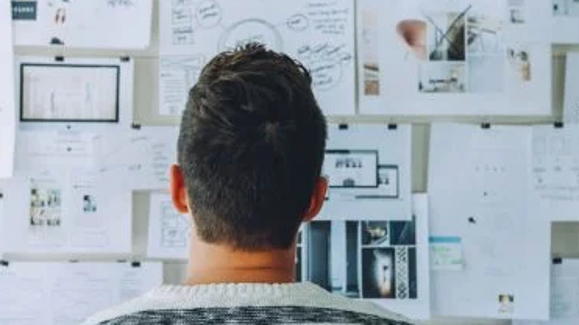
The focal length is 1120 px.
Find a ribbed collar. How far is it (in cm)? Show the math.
Pixel: (237, 289)
Opposite edges: (147, 292), (323, 289)
Span in the image = sqrt((323 - 147)^2 + (292 - 289)^2) = 176 px
Real span: about 19.5 cm
Depth = focal length * real span / span in the image = 1120 * 19.5 / 176 = 124.1 cm
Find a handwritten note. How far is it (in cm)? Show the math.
Pixel: (564, 171)
Opposite edges: (561, 127), (568, 219)
Span in the image = sqrt((568 - 561)^2 + (219 - 127)^2) = 92 px
Real span: about 15.8 cm
Depth = focal length * real span / span in the image = 1120 * 15.8 / 92 = 192.3 cm
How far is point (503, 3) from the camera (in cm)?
191.9
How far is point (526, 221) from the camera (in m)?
1.913
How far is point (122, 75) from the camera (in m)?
1.891
